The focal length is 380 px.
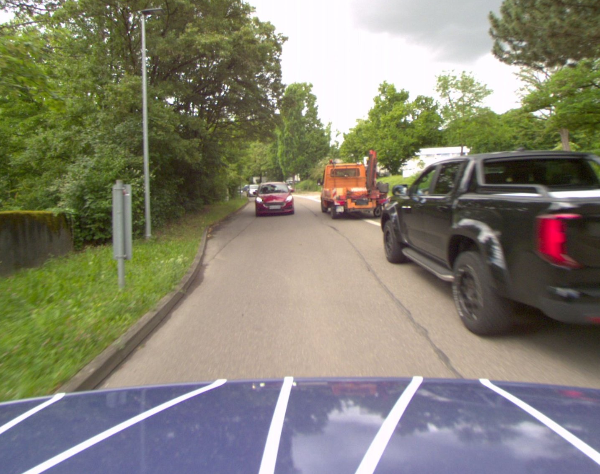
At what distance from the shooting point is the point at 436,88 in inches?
1504

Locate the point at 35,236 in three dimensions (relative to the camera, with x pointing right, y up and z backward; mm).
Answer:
(-4955, 27, -7040)

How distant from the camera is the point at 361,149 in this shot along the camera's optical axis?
1569 inches

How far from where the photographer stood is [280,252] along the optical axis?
30.4ft

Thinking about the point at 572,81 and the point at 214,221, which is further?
the point at 572,81

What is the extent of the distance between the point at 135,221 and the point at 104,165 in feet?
5.38

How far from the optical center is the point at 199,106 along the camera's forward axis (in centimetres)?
1328

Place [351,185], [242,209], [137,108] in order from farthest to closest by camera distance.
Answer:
1. [242,209]
2. [351,185]
3. [137,108]

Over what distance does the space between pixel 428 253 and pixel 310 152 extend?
5787cm

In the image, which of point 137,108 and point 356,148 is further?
point 356,148

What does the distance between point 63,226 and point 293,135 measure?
44.9m

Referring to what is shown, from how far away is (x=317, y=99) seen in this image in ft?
211

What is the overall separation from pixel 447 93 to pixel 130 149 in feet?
119

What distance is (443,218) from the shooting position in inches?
172

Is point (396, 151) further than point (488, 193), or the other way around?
point (396, 151)

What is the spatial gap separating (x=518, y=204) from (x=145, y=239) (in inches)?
345

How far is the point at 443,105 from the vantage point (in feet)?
130

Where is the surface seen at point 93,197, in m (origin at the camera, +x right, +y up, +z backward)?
(-5.15, 0.99, -9.27)

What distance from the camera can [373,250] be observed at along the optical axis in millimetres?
8519

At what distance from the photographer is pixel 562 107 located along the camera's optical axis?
81.5 feet

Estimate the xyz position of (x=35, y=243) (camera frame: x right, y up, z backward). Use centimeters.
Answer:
(-493, -11, -702)

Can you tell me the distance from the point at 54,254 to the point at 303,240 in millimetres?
6012

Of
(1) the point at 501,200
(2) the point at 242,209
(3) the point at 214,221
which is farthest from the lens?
(2) the point at 242,209
